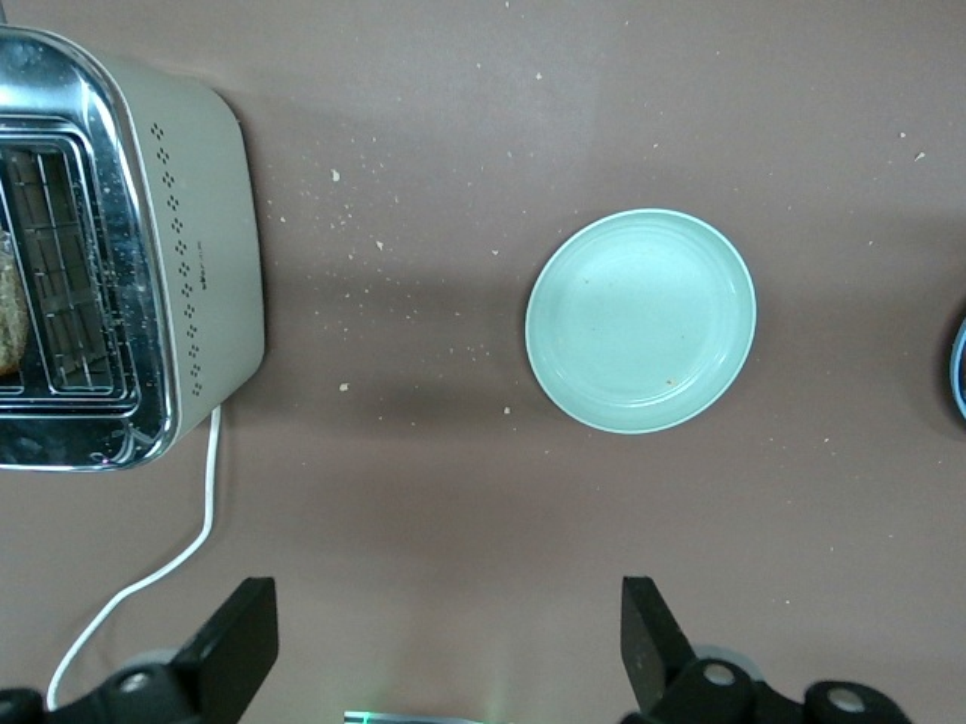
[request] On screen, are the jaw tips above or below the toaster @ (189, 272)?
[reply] below
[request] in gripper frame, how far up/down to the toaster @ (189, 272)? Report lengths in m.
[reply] up: 0.105 m
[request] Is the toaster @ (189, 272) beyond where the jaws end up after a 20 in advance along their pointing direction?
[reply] no
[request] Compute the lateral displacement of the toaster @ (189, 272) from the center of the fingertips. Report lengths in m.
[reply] left: 0.176 m
